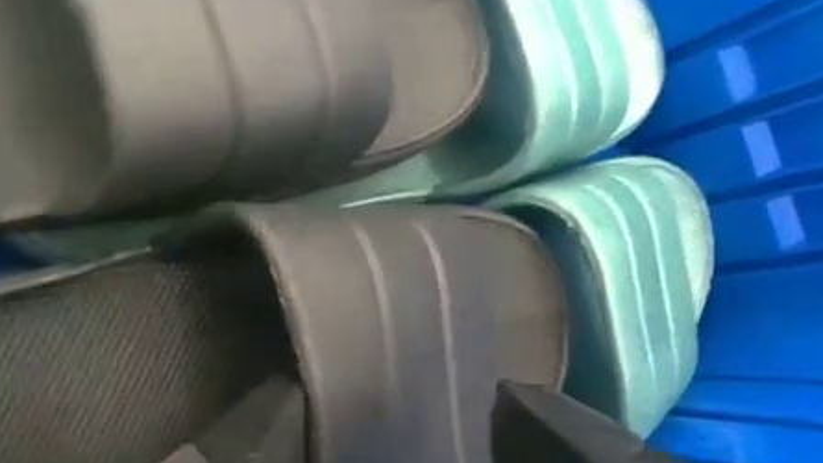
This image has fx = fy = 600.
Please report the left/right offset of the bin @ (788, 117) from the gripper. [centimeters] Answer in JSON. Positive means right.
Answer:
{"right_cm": 16}
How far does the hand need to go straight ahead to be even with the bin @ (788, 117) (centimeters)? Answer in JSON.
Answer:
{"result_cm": 14}
